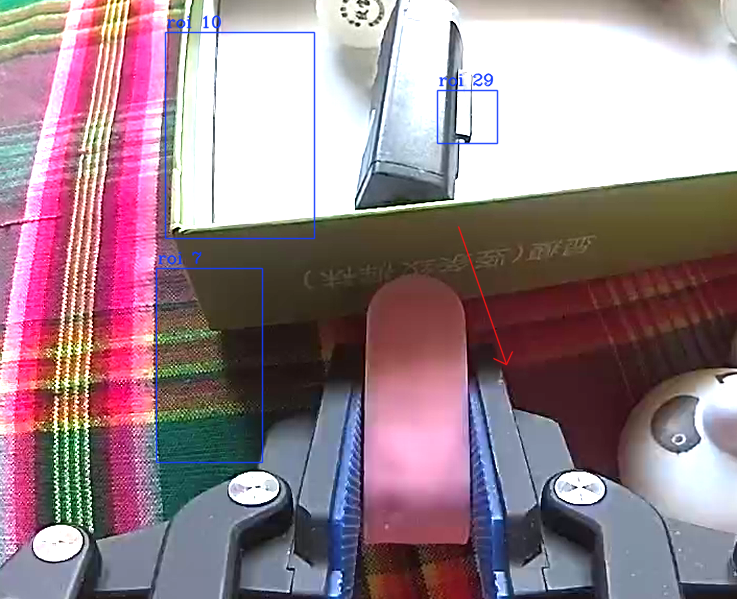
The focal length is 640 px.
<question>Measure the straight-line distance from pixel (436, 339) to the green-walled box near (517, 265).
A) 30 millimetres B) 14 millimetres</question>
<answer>A</answer>
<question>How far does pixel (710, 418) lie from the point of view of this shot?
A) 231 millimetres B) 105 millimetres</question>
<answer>B</answer>
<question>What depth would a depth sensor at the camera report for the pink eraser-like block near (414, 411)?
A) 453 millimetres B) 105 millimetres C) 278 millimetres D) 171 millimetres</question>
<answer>B</answer>
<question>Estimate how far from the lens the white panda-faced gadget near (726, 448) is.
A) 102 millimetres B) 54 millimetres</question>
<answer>A</answer>
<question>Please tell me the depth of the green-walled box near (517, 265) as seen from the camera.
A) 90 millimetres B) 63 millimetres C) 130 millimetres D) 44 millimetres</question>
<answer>C</answer>
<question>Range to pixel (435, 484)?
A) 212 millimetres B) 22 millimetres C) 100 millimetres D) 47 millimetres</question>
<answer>C</answer>
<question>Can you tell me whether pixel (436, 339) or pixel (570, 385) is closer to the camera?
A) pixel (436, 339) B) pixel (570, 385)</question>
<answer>A</answer>
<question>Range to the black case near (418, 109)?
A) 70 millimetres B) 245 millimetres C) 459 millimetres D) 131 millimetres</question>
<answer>D</answer>
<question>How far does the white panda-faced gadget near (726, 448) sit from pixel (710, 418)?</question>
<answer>6 millimetres.</answer>
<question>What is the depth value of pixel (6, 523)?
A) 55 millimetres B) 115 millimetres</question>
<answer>B</answer>
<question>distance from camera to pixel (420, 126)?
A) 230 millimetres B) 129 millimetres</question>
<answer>B</answer>
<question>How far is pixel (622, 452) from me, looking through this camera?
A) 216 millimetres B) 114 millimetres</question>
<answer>B</answer>
